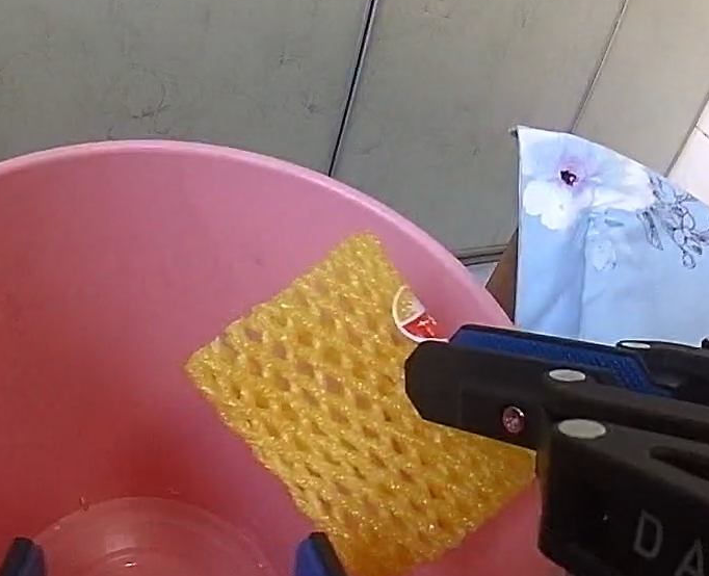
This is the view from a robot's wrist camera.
Input: From where the camera sits, does the spot at <372, 290> lie nearer than the spot at <399, 36>? Yes or no?
Output: Yes
Input: Find the real distance, not the image one, between the spot at <399, 36> and the spot at <498, 347>. Give it in centimetres. No need to be exact. Leave out the unit.
Output: 56
Input: From where this photo was taken, how far away is the spot at <215, 206> (centimetres)? No need to be exact. Leave out the unit.
Output: 24
Input: Say which is nearer to the lens: the spot at <155, 243> or the spot at <705, 281>.
Output: spot at <155, 243>
Input: At what distance from the camera does the spot at <87, 57> appear (centimetres)? No need to be exact. Leave out the unit.
Output: 48
Input: Work out how far the spot at <498, 347> is from the camera's viewpoint. Give it in centimetres. No need to be exact. Leave out the unit.
Output: 15
